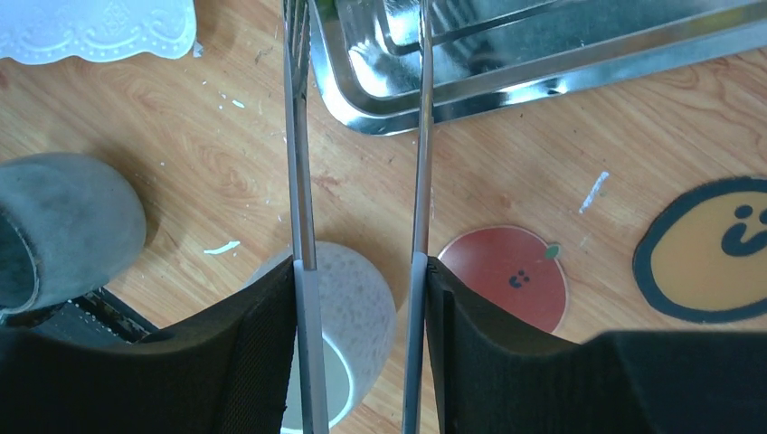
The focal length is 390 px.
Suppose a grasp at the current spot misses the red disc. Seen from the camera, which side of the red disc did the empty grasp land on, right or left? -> left
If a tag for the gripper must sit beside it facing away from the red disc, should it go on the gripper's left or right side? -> left
